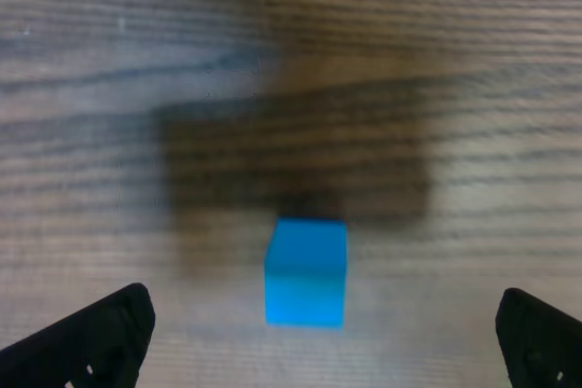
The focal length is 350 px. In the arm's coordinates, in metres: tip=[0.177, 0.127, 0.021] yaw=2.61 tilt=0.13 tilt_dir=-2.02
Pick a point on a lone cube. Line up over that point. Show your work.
Lone cube: pixel (306, 273)
Where the gripper would land: (324, 285)
Error right in the picture ≈ -0.006 m
Error up in the picture ≈ 0.004 m
Picture right, in the arm's axes = (cos(yaw), sin(yaw)) = (cos(2.61), sin(2.61)) = (-0.862, 0.507)
Picture up, in the arm's axes = (-sin(yaw), cos(yaw)) = (-0.507, -0.862)
Move = error right * picture right + error up * picture up = -0.006 * (-0.862, 0.507) + 0.004 * (-0.507, -0.862) = (0.003, -0.006) m
Goal = tip + move = (0.177, 0.127) + (0.003, -0.006) = (0.180, 0.121) m
Length of the move = sqrt(0.003^2 + (-0.006)^2) = 0.007 m
Lined up before the move (within 0.02 m)? 0.007 < 0.02, so yes
